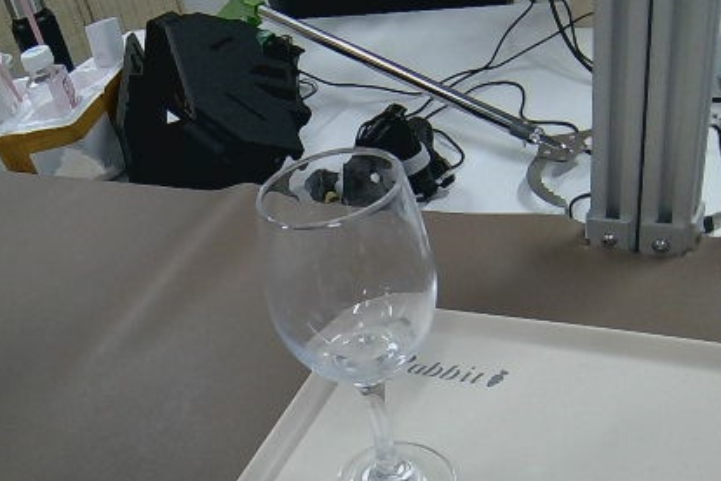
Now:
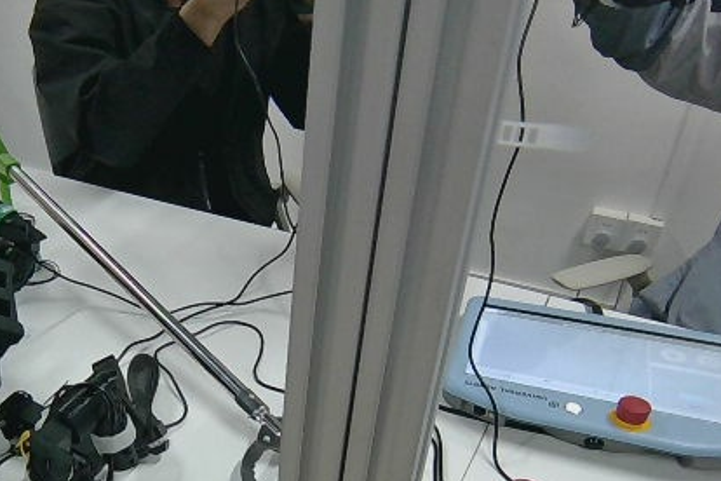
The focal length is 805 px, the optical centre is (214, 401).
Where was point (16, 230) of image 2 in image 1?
[279, 48]
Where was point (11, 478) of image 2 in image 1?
hidden
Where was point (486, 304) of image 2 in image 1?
out of view
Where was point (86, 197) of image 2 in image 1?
[327, 25]
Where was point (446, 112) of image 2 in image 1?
out of view
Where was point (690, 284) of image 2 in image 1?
out of view
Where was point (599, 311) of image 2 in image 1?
out of view
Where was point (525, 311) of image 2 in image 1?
out of view
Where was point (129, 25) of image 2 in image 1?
out of view
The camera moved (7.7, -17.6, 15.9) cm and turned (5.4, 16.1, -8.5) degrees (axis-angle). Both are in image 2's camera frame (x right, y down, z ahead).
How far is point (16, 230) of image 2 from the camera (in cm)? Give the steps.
In image 1: (279, 48)
Lens distortion: small
With the camera's turn undone = (279, 48) rotated by (-5.4, -16.1, 8.5) degrees = (98, 129)
Parallax in y = 129 - 230 = -101 px
Pixels from centre = 129 - 401 = -272 px
Depth = (focal length * move down - pixels from centre * move ahead) / parallax = (805 * (-17.6) - (-272) * 15.9) / (-101) = (-14168 - (-4324.8)) / (-101) = -9843.2 / (-101) = 97.5 cm
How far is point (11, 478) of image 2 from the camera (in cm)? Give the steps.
In image 1: hidden, so can't triangulate
Depth ~ 73.7 cm
